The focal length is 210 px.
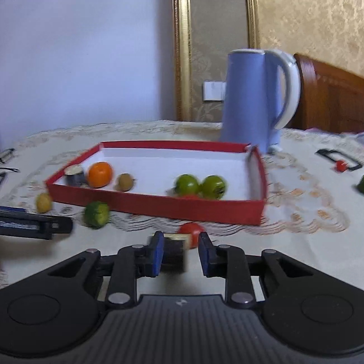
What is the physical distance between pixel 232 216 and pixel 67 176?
0.252 meters

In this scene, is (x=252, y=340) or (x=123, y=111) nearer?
(x=252, y=340)

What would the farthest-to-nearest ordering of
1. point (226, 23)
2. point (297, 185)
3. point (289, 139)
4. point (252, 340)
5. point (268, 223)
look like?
point (226, 23) > point (289, 139) > point (297, 185) > point (268, 223) > point (252, 340)

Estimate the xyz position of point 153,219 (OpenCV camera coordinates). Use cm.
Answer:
(-3.5, 4.5, 24.9)

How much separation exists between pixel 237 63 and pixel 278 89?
10.4cm

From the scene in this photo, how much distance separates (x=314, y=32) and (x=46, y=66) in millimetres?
1541

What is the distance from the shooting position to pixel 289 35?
0.811 meters

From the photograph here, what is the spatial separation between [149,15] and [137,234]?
1059 mm

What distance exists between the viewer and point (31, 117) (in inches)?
38.57

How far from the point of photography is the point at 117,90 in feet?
3.164

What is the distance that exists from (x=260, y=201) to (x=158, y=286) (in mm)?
134

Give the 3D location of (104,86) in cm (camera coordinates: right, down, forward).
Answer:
(-39.8, -49.4, 95.1)

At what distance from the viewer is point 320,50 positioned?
0.835 meters

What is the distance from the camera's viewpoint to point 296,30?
31.26 inches

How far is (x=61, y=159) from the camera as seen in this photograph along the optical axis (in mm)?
443

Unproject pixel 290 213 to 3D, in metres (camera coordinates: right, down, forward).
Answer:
(0.142, 0.040, 0.245)

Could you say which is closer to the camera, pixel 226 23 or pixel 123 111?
pixel 226 23

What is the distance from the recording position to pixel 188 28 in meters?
0.756

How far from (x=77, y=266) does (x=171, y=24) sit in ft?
3.591

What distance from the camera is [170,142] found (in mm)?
400

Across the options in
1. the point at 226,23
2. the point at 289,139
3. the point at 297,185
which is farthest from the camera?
the point at 226,23

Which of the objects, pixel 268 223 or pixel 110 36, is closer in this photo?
pixel 268 223

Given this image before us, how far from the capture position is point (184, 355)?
0.035 meters
